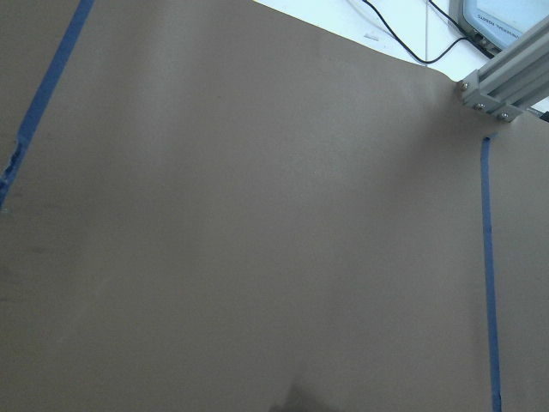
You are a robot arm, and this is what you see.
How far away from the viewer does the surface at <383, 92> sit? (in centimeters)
39.5 cm
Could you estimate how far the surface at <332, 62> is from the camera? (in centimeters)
38.6 cm
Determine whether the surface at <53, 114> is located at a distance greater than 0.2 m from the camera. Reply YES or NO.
YES
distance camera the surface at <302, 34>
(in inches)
15.1 in
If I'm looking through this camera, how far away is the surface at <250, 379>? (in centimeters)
27.2 cm
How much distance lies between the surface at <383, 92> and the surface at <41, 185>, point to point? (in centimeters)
30.9 cm
